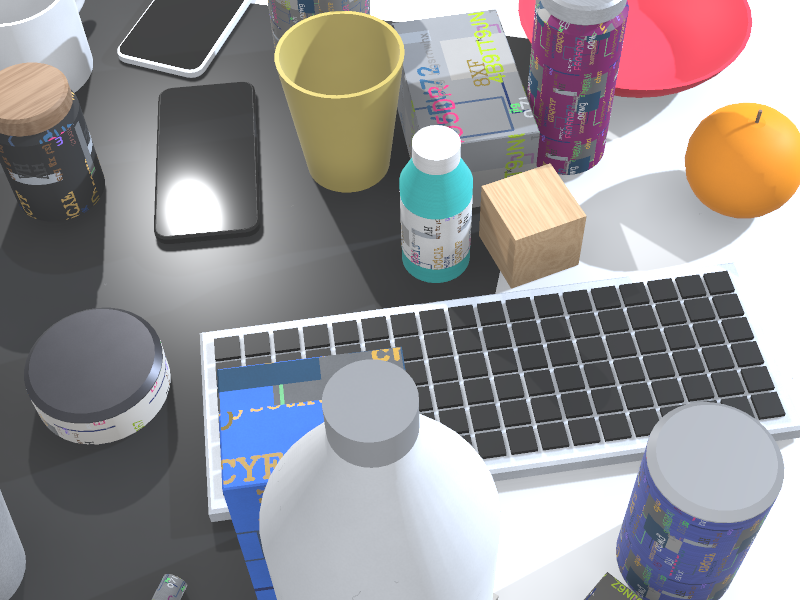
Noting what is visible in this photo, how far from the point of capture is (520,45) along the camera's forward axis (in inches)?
35.69

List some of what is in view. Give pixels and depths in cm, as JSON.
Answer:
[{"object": "bottle", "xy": [436, 207], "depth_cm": 70.3}, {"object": "can", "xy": [697, 502], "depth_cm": 53.1}]

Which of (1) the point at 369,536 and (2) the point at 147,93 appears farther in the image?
(2) the point at 147,93

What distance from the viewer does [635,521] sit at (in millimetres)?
586

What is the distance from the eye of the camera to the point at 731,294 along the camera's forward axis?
73.3cm

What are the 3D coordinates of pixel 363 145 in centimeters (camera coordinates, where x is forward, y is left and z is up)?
(77.2, 2.5, 10.6)

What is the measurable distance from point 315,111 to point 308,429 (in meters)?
0.299

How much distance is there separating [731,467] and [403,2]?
54.2 centimetres

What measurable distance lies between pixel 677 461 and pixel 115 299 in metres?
0.401

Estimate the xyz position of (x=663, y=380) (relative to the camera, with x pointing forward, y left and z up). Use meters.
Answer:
(0.695, -0.162, -0.050)

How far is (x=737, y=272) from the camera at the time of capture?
747 millimetres

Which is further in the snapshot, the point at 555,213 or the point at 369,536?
the point at 555,213

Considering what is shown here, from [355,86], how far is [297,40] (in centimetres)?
6.2

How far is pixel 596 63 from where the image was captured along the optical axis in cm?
73.1

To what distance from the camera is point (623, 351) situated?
70.8 centimetres

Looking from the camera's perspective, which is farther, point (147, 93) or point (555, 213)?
point (147, 93)

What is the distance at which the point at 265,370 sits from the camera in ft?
1.719

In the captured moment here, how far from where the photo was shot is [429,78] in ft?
2.583
